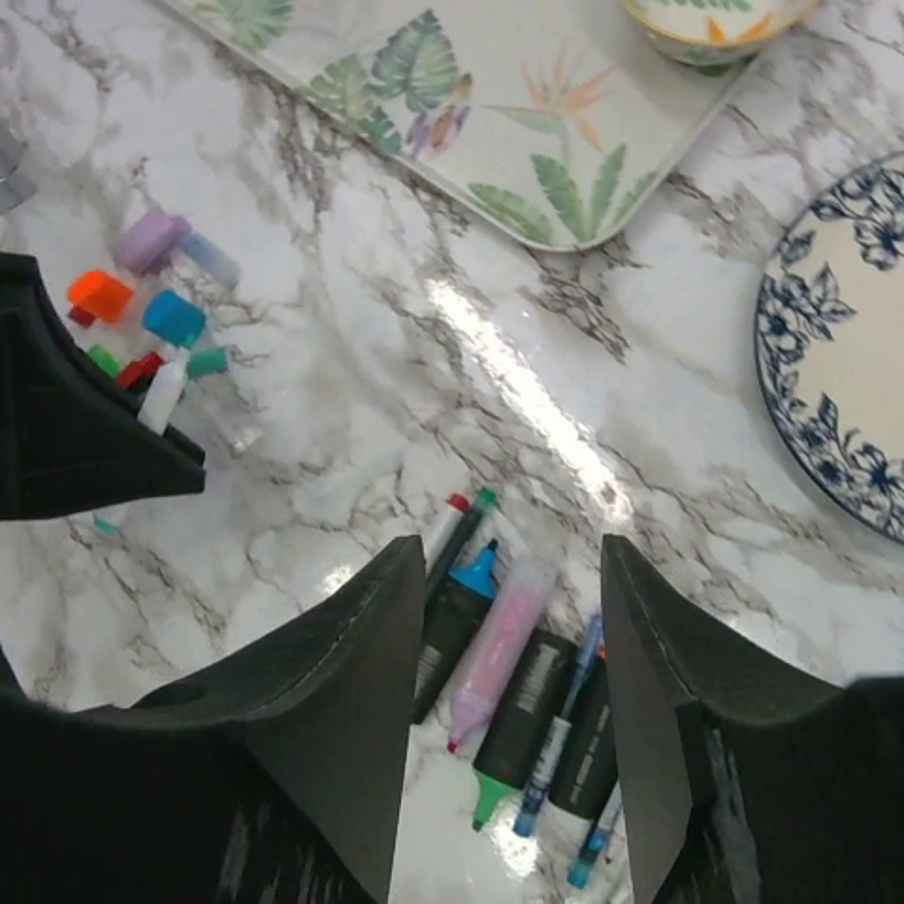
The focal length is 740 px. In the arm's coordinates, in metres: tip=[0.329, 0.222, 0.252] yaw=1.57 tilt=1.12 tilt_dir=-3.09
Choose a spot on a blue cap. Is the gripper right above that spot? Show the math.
Blue cap: at (475, 575)
Spot straight below the gripper: (584, 608)
Offset right in the picture ≈ -0.053 m
Offset up in the picture ≈ 0.016 m
Picture right, in the arm's axes = (cos(yaw), sin(yaw)) = (cos(1.57), sin(1.57)) = (0.001, 1.000)
Picture up, in the arm's axes = (-sin(yaw), cos(yaw)) = (-1.000, 0.001)
Move = offset right * picture right + offset up * picture up = -0.053 * (0.001, 1.000) + 0.016 * (-1.000, 0.001) = (-0.016, -0.053) m
New position = tip + move = (0.329, 0.222) + (-0.016, -0.053) = (0.313, 0.169) m
Length of the move = sqrt((-0.016)^2 + (-0.053)^2) = 0.055 m
Lined up (within 0.02 m)? 0.055 >= 0.02, so no
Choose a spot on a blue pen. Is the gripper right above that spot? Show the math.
Blue pen: at (588, 650)
Spot straight below the gripper: (584, 608)
Offset right in the picture ≈ 0.002 m
Offset up in the picture ≈ -0.021 m
Picture right, in the arm's axes = (cos(yaw), sin(yaw)) = (cos(1.57), sin(1.57)) = (0.001, 1.000)
Picture up, in the arm's axes = (-sin(yaw), cos(yaw)) = (-1.000, 0.001)
Move = offset right * picture right + offset up * picture up = 0.002 * (0.001, 1.000) + (-0.021) * (-1.000, 0.001) = (0.021, 0.002) m
New position = tip + move = (0.329, 0.222) + (0.021, 0.002) = (0.350, 0.224) m
Length of the move = sqrt(0.021^2 + 0.002^2) = 0.021 m
Lined up (within 0.02 m)? 0.021 >= 0.02, so no
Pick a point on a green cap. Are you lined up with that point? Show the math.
Green cap: at (492, 791)
Spot straight below the gripper: (584, 608)
Offset right in the picture ≈ -0.045 m
Offset up in the picture ≈ -0.086 m
Picture right, in the arm's axes = (cos(yaw), sin(yaw)) = (cos(1.57), sin(1.57)) = (0.001, 1.000)
Picture up, in the arm's axes = (-sin(yaw), cos(yaw)) = (-1.000, 0.001)
Move = offset right * picture right + offset up * picture up = -0.045 * (0.001, 1.000) + (-0.086) * (-1.000, 0.001) = (0.086, -0.045) m
New position = tip + move = (0.329, 0.222) + (0.086, -0.045) = (0.415, 0.177) m
Length of the move = sqrt(0.086^2 + (-0.045)^2) = 0.097 m
Lined up (within 0.02 m)? 0.097 >= 0.02, so no
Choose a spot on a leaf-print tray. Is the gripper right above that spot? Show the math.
Leaf-print tray: at (543, 113)
Spot straight below the gripper: (584, 608)
Offset right in the picture ≈ -0.016 m
Offset up in the picture ≈ 0.284 m
Picture right, in the arm's axes = (cos(yaw), sin(yaw)) = (cos(1.57), sin(1.57)) = (0.001, 1.000)
Picture up, in the arm's axes = (-sin(yaw), cos(yaw)) = (-1.000, 0.001)
Move = offset right * picture right + offset up * picture up = -0.016 * (0.001, 1.000) + 0.284 * (-1.000, 0.001) = (-0.284, -0.016) m
New position = tip + move = (0.329, 0.222) + (-0.284, -0.016) = (0.045, 0.206) m
Length of the move = sqrt((-0.284)^2 + (-0.016)^2) = 0.284 m
Lined up (within 0.02 m)? 0.284 >= 0.02, so no
